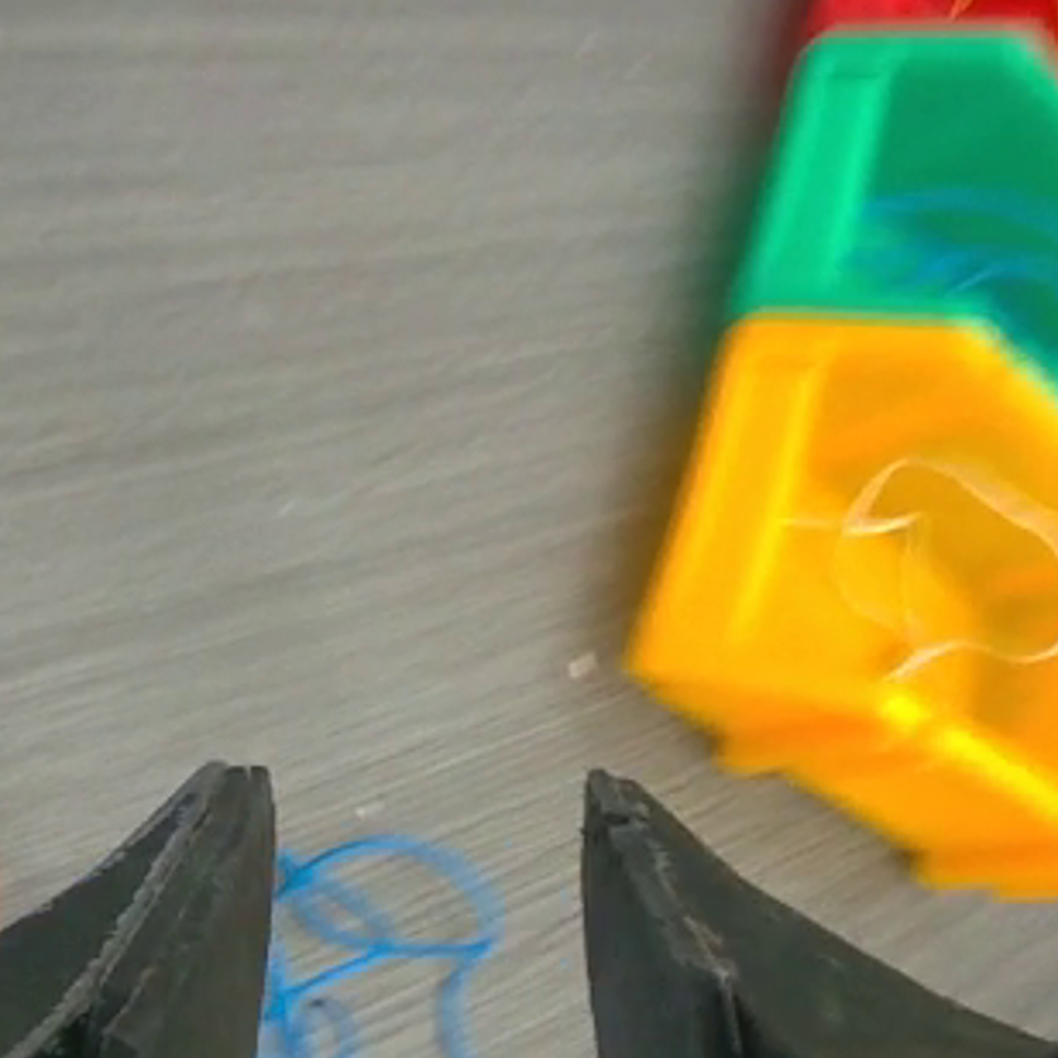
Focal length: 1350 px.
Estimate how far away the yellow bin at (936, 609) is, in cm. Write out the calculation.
Physical size ≈ 16.4 cm
Opposite edges: (915, 855), (967, 325)
Size in the image = sqrt((967 - 915)^2 + (855 - 325)^2) = 533 px
Distance from the camera = focal length * physical size / size in the image = 1350 * 16.4 / 533 = 41.5 cm
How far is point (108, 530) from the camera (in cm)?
31.2
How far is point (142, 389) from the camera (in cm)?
32.4
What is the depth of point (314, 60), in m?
0.372
